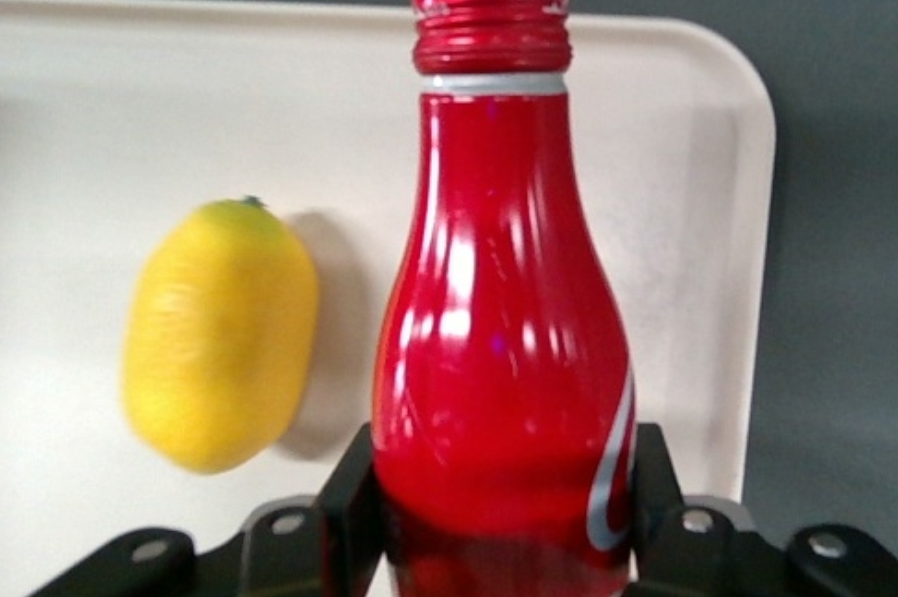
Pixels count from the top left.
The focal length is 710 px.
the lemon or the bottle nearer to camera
bottle
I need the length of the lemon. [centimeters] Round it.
7
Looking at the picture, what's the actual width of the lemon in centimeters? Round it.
5
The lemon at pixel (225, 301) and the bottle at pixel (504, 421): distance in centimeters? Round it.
11
